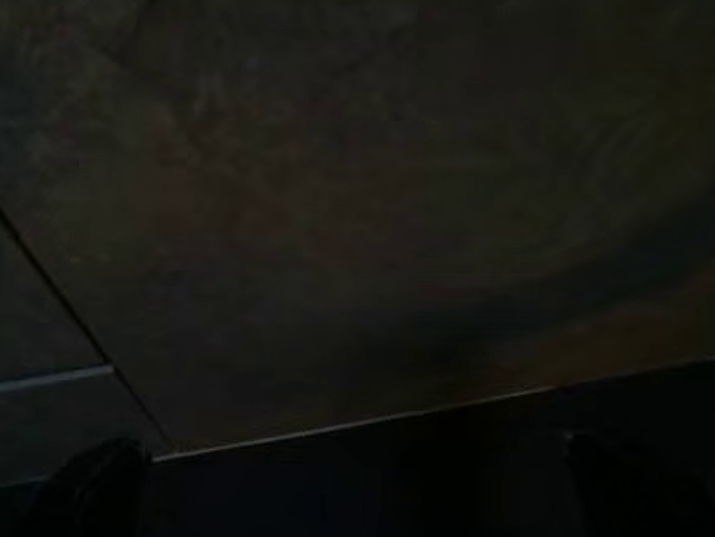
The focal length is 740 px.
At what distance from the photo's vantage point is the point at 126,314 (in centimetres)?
34.8

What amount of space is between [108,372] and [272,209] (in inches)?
7.32

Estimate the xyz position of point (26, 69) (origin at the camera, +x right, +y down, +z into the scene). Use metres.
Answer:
(-0.091, -0.055, 0.197)

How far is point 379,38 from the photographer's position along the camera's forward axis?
217mm

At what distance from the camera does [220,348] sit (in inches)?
16.56

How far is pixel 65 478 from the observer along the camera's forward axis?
8.6 centimetres

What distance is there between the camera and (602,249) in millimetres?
403

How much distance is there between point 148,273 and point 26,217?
0.222 feet

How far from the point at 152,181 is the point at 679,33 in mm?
182

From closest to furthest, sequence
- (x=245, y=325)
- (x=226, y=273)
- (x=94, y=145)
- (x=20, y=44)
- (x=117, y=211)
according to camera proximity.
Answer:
(x=20, y=44) → (x=94, y=145) → (x=117, y=211) → (x=226, y=273) → (x=245, y=325)

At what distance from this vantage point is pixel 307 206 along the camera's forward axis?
11.62 inches

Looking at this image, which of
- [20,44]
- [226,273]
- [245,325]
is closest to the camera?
[20,44]

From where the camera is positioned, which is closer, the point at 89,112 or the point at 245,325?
the point at 89,112

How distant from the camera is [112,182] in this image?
0.821 feet

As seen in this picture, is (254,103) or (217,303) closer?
(254,103)

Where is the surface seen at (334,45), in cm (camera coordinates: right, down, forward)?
(-0.7, -6.4, 21.6)

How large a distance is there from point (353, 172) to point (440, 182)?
0.137 feet

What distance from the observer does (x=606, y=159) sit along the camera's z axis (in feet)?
1.024

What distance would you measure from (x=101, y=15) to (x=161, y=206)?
93 millimetres

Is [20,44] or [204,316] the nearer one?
[20,44]

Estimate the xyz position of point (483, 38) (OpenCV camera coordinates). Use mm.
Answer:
(37, -69, 227)

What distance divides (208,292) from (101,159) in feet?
0.395

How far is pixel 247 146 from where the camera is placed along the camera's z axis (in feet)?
0.819
